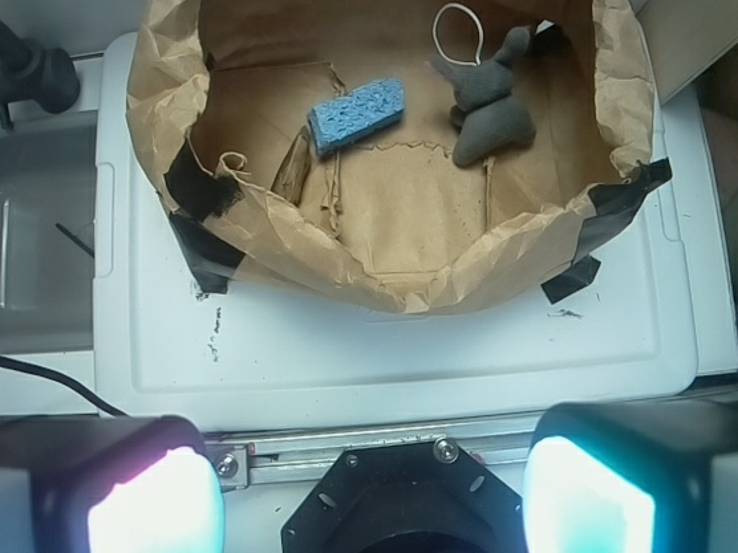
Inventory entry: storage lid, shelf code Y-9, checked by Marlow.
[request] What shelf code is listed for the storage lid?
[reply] The shelf code listed is Y-9.
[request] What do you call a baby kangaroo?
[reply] A joey
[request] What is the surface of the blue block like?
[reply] Pitted with small holes
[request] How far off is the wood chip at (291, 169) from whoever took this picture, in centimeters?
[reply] 28.9
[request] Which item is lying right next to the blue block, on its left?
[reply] A brown, wood-like sliver is lying just to the left of the blue block.
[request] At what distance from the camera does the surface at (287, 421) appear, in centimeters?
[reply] 28.1
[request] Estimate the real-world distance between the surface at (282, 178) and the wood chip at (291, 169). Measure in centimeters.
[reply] 0.9
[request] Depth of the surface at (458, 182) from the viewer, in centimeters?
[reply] 30.8
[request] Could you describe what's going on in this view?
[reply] An open brown paper container, patched with black tape, sits on a white plastic surface. Inside it are a blue spongy block, a soft grey figure with a pale loop, and a brown sliver that looks like wood. Parts of a gripper, with two brightly glowing ends, show along the bottom edge.
